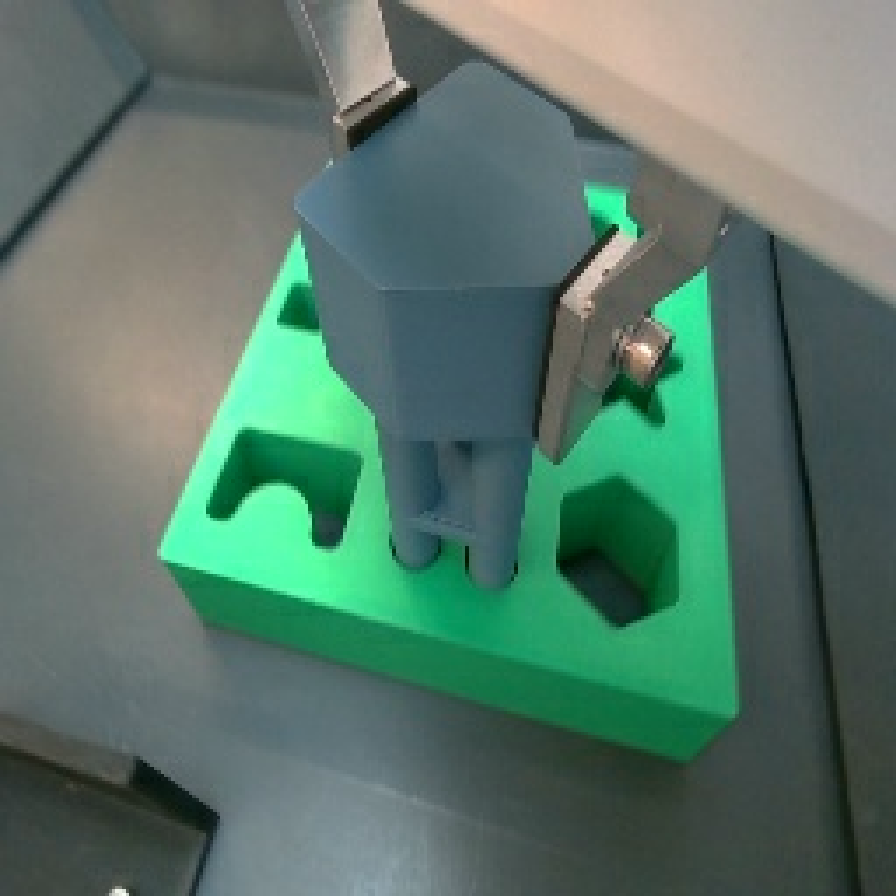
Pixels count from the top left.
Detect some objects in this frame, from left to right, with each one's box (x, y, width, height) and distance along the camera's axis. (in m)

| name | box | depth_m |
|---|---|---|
| black plastic part | [0, 714, 217, 182] | 0.224 |
| green block with holes | [161, 242, 577, 518] | 0.256 |

